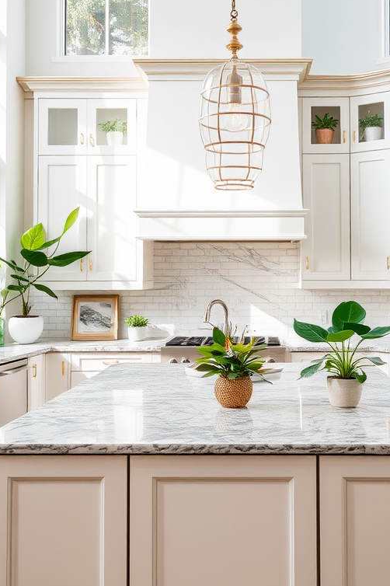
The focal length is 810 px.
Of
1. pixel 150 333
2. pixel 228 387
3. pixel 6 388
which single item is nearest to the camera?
pixel 228 387

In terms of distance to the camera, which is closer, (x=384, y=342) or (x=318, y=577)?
(x=318, y=577)

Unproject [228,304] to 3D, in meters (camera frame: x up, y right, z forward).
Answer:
(-0.09, 0.28, 6.79)

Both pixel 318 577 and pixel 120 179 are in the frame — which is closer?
pixel 318 577

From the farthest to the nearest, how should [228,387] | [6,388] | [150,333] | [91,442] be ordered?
[150,333] → [6,388] → [228,387] → [91,442]

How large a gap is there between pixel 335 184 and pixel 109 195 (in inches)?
71.6

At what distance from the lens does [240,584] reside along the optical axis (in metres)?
2.68

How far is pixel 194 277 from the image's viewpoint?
6.88 meters

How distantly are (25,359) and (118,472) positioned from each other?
3.40 m

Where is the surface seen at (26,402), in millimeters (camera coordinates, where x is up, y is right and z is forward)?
(-772, -1200, 5944)

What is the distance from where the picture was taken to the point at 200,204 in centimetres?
606

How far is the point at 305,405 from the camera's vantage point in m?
3.23

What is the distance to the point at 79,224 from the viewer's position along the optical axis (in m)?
6.59

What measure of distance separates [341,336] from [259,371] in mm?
462

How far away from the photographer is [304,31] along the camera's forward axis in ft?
22.1

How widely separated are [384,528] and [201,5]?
15.6ft

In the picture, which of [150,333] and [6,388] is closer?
[6,388]

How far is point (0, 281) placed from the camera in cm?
656

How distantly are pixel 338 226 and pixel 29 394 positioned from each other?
105 inches

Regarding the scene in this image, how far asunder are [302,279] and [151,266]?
50.2 inches

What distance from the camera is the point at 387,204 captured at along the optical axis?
20.4ft

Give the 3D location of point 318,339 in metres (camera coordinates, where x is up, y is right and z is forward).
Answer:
(-0.16, 0.44, 2.93)

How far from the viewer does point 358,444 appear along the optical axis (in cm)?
257
